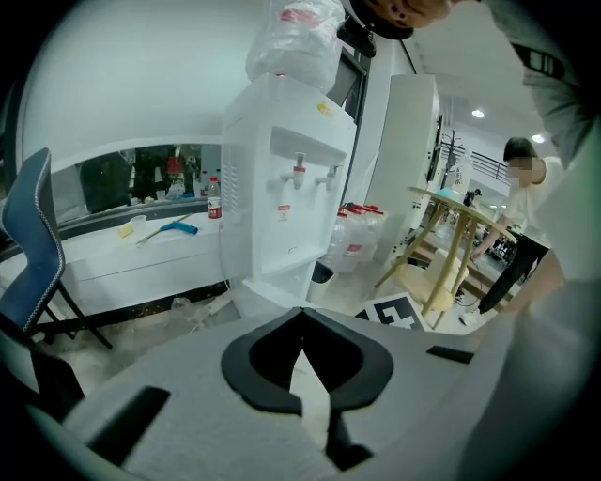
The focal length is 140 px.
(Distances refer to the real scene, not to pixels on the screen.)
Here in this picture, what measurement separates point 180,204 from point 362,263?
4.883ft

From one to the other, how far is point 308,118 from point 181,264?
2.315 feet

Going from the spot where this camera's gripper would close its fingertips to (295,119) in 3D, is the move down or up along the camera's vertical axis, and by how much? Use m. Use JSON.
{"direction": "up", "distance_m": 0.277}

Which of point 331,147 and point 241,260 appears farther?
point 241,260

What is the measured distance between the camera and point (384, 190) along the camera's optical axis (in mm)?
1148

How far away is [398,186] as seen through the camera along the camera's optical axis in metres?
1.048

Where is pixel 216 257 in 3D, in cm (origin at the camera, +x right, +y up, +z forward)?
(-40.0, -9.2, 61.7)

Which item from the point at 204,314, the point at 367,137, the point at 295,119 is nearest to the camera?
the point at 295,119

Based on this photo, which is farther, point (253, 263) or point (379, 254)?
point (379, 254)

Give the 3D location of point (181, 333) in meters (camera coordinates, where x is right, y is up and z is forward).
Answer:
(-0.535, -0.427, 0.458)

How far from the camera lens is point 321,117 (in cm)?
25.0

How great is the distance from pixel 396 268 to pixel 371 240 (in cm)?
39.0

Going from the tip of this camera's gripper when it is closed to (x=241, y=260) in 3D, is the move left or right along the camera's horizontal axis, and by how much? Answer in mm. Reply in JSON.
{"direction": "left", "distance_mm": 170}

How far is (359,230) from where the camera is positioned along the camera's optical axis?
0.982 m

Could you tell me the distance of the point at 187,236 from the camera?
1.636 ft

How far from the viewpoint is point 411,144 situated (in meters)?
0.875

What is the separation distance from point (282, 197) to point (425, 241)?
219.5 centimetres

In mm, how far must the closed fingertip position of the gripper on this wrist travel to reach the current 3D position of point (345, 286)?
949

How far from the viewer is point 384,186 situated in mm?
1140

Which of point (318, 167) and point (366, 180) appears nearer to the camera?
point (318, 167)

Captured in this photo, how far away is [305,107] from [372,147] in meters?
1.302

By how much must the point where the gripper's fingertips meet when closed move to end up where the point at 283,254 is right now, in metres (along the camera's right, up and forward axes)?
(-0.059, 0.007, 0.308)

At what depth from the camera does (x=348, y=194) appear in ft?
4.741

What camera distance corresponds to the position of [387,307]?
0.134 meters

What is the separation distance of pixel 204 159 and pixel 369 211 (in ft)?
4.403

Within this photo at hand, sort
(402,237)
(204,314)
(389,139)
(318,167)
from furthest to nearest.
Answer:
1. (402,237)
2. (389,139)
3. (204,314)
4. (318,167)

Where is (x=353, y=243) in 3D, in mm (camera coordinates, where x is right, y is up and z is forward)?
(384, -37, 987)
